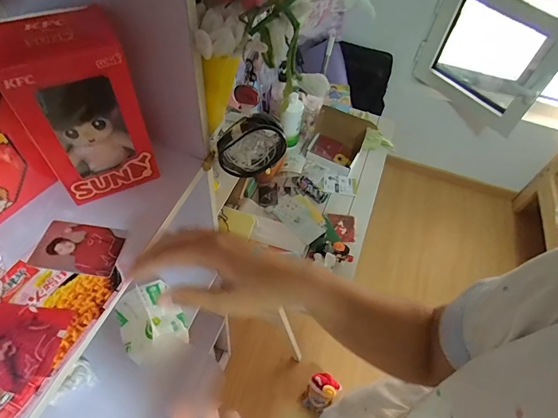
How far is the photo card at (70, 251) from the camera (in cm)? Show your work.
Endpoints: (38, 242), (119, 255)
Physical size: about 9.2 cm
Apparent size = sqrt((119 - 38)^2 + (255 - 242)^2) = 82 px
Focal length: about 350 px
Depth = focal length * physical size / apparent size = 350 * 9.2 / 82 = 39.3 cm
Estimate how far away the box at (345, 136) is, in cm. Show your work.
Endpoints: (351, 114), (325, 167)
Physical size: about 17.5 cm
Apparent size = sqrt((351 - 325)^2 + (167 - 114)^2) = 59 px
Depth = focal length * physical size / apparent size = 350 * 17.5 / 59 = 103.8 cm
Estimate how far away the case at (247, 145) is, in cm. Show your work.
Endpoints: (216, 145), (287, 145)
Physical size: about 9.7 cm
Apparent size = 287 - 216 = 71 px
Depth = focal length * physical size / apparent size = 350 * 9.7 / 71 = 47.8 cm
